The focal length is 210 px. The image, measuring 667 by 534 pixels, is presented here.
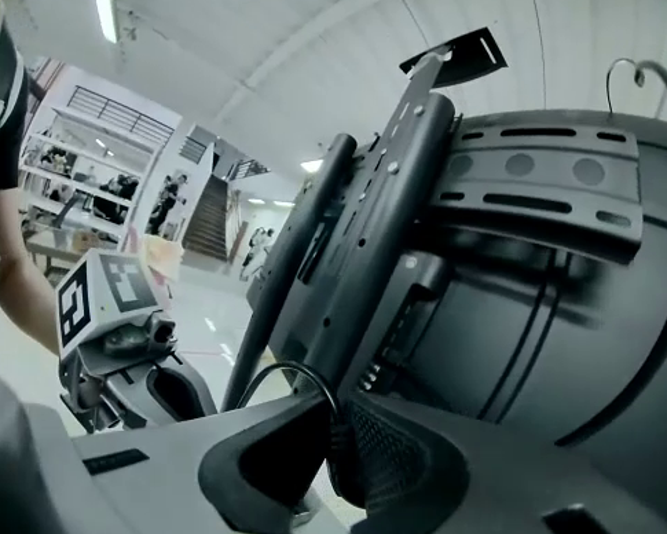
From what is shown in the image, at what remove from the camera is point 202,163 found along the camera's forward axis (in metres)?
5.316

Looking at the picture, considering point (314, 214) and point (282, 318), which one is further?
point (282, 318)

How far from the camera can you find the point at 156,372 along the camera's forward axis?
5.28 inches

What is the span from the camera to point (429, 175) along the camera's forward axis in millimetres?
219

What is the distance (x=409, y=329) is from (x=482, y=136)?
0.853 feet

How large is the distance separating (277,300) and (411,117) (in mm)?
364

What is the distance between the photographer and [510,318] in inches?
7.13

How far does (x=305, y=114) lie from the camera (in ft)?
7.772

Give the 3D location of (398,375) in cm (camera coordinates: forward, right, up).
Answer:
(24.6, 8.5, -14.1)

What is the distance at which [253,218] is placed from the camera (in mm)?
6091

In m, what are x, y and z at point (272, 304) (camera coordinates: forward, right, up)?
(0.388, -0.116, -0.071)

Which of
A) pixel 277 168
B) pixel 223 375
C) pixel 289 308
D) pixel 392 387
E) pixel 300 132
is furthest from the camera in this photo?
pixel 277 168

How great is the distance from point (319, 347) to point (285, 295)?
203mm

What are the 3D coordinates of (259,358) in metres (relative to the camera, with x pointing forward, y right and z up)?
(0.393, -0.154, -0.185)

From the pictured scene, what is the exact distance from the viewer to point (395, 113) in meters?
0.359

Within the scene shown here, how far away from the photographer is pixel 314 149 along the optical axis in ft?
10.275

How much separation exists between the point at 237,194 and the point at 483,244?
7.248m

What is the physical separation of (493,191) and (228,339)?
2.760m

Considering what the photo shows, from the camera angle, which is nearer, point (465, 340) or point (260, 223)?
point (465, 340)

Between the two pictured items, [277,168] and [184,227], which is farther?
[184,227]

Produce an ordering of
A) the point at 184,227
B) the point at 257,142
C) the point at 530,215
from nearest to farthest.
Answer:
1. the point at 530,215
2. the point at 257,142
3. the point at 184,227

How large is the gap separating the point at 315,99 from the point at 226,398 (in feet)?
8.959

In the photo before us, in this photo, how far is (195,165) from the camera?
5149 mm
